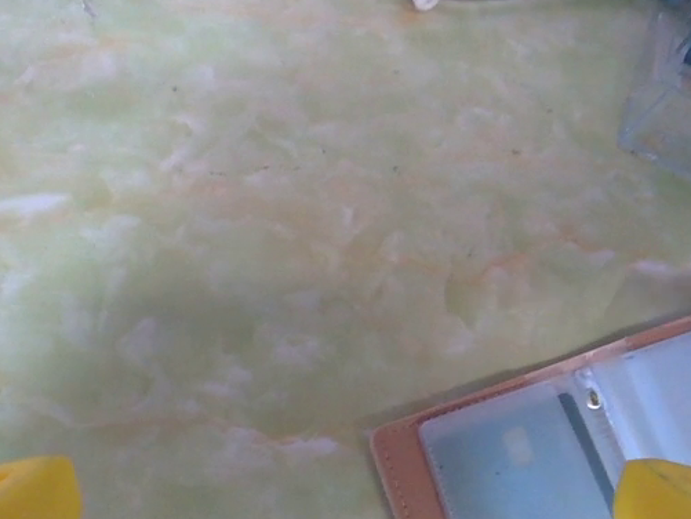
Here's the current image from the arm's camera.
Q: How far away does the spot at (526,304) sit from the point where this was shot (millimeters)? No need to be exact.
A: 200
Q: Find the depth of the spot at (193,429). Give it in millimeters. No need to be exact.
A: 163
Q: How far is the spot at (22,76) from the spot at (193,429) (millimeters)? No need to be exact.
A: 144
